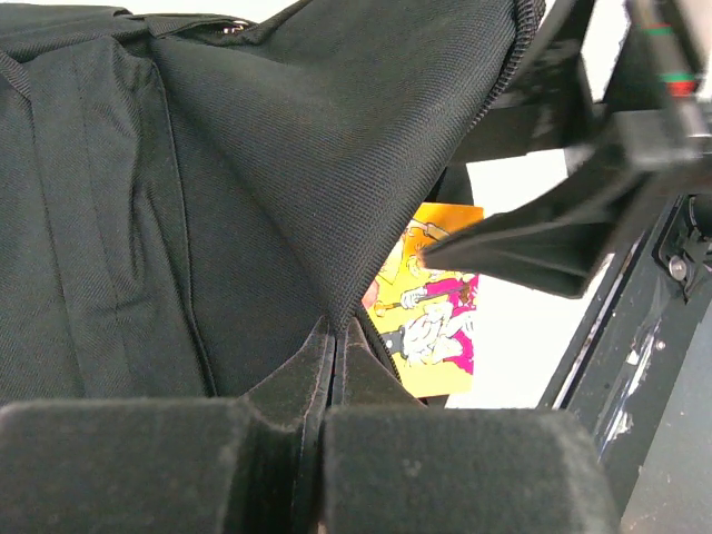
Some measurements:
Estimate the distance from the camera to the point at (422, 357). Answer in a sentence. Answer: The point at (422, 357) is at a depth of 28.2 cm.
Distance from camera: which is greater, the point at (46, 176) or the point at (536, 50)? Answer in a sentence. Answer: Of the pair the point at (46, 176) and the point at (536, 50), the one farther out is the point at (46, 176).
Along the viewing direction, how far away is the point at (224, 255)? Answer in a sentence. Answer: The camera sees the point at (224, 255) at a depth of 23.6 cm.
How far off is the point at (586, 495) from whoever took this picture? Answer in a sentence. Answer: Judging by eye, the point at (586, 495) is 3.0 cm from the camera.
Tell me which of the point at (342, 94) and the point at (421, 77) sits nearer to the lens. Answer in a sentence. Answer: Of the point at (342, 94) and the point at (421, 77), the shallower in depth is the point at (421, 77).
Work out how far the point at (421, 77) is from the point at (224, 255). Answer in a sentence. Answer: From the point at (421, 77) to the point at (224, 255) it is 14.2 cm.
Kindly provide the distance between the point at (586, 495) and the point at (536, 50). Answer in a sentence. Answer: A string stretched from the point at (586, 495) to the point at (536, 50) would measure 21.3 cm.
